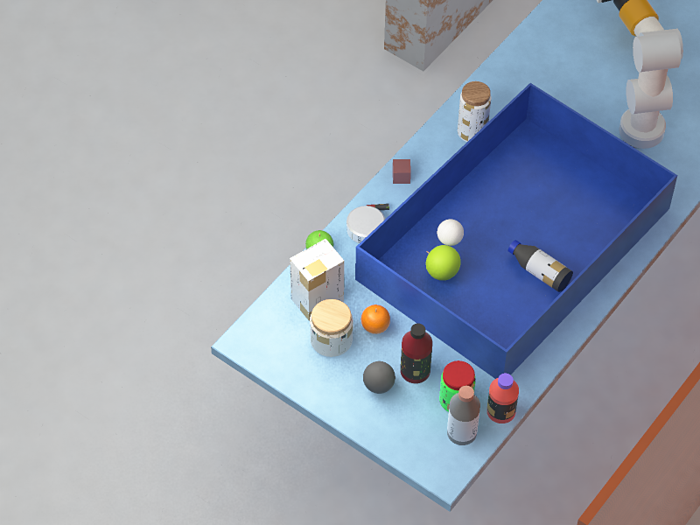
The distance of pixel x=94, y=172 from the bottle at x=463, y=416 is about 6 ft.
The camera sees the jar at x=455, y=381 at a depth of 12 ft.
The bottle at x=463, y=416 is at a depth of 12 ft.
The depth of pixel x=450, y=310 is 13 ft.
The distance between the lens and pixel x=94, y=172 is 17 ft.
